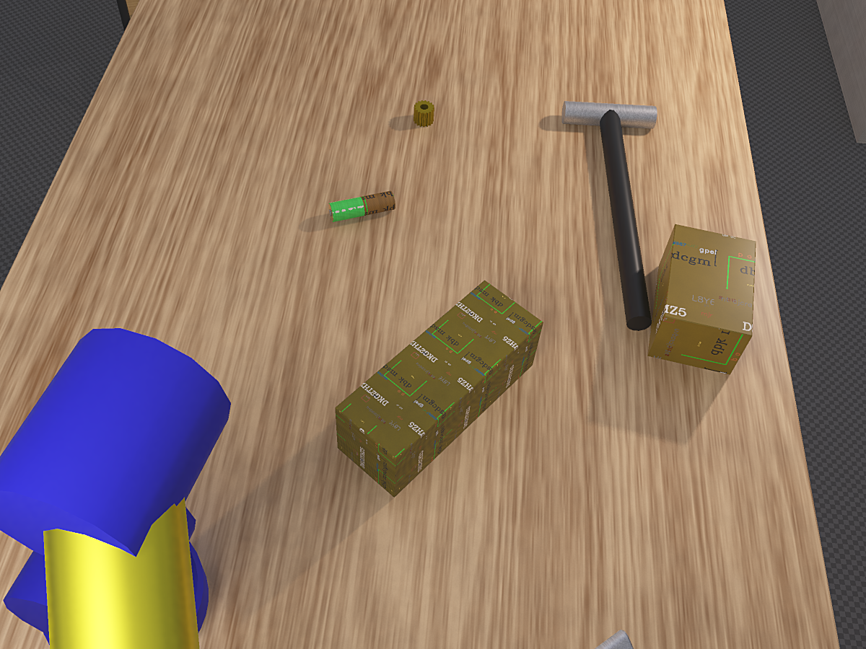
| estimated depth of the gear located at (423,113) | 106.9 cm. |
| closer one (the box located at (703,299), the hammer located at (620,195)) | The box. |
| estimated depth of the spot at (92,85) | 250.8 cm. |
| estimated 3D distance, the box located at (703,299) to the gear located at (423,113) | 40.6 cm. |
| sensor-to-spot at (584,107) distance | 108.3 cm. |
